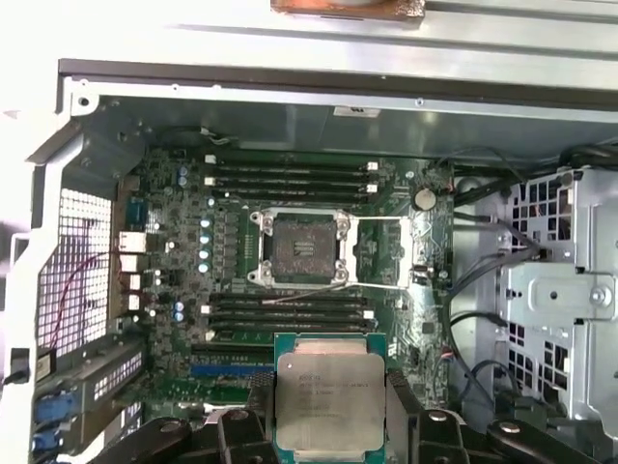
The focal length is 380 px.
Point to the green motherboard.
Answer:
[242, 291]

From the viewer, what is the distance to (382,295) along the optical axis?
365mm

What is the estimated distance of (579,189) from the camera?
29.4 centimetres

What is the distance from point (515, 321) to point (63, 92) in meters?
0.335

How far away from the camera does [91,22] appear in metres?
0.378

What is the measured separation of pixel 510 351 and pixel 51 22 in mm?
557

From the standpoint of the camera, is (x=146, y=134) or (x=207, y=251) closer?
(x=146, y=134)

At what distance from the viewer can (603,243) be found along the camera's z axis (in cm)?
29.2

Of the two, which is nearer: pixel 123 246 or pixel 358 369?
pixel 358 369

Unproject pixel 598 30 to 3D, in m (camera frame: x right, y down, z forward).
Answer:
(0.310, -0.219, 0.405)

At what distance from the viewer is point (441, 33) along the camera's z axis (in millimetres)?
397

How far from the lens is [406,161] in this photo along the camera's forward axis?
36.9 centimetres

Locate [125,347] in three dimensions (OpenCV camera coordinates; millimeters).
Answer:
(-154, 94, 323)

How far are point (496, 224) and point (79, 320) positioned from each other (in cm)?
38.0

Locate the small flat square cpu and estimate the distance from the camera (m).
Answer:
(330, 391), 0.149 m

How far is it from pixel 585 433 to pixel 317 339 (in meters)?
0.268

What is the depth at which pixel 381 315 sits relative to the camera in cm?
36.4

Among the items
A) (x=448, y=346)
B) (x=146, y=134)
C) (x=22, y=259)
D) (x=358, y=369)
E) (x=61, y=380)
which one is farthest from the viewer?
(x=448, y=346)

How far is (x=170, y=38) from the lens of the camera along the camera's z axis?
382 mm
